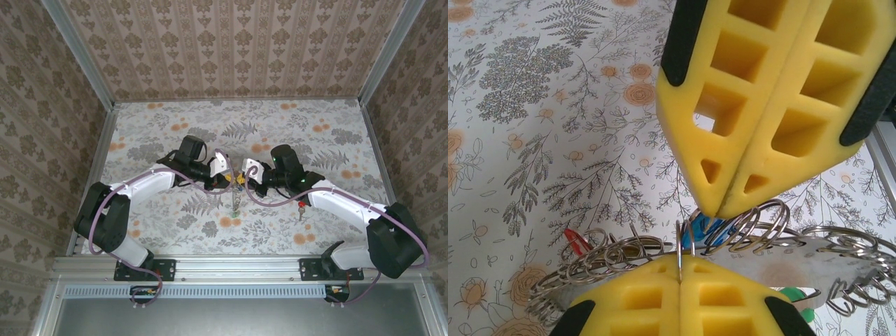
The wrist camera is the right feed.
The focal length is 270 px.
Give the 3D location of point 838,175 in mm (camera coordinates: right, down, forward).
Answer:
(166, 7, 274)

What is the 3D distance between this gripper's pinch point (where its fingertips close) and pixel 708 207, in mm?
35

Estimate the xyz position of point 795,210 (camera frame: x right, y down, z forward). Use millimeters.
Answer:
(112, 39, 250)

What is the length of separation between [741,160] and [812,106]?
20 millimetres

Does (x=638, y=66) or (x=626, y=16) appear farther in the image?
(x=626, y=16)

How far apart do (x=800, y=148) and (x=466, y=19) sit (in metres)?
0.495

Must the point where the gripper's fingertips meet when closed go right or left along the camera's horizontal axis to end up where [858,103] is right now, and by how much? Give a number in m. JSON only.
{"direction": "right", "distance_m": 0.039}

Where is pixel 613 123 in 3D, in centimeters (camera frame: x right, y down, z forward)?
(-6.5, -4.8, 29.3)

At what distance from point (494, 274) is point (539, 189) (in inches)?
2.96

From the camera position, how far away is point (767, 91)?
5.9 cm

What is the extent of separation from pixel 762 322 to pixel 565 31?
16.82 inches

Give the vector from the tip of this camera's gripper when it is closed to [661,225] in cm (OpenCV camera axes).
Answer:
(-1.3, 1.5, 14.1)

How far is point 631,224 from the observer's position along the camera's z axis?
0.752 ft

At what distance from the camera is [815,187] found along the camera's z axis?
265 mm

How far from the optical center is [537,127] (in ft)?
0.936

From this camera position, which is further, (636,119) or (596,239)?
(636,119)

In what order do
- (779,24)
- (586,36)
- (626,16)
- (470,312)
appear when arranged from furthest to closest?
(626,16)
(586,36)
(470,312)
(779,24)

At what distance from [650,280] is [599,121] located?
0.809 feet

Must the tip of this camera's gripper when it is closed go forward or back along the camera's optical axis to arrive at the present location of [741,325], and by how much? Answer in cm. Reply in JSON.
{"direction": "back", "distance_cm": 3.4}

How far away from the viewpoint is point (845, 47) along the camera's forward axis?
62 mm

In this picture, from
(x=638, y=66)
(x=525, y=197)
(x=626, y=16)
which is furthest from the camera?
(x=626, y=16)

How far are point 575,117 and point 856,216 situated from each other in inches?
11.71

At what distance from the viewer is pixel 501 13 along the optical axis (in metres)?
0.393

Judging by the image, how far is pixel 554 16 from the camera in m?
0.398

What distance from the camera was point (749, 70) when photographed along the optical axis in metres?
0.064

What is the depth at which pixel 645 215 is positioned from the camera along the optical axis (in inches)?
9.41

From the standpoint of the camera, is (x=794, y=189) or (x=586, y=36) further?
(x=586, y=36)
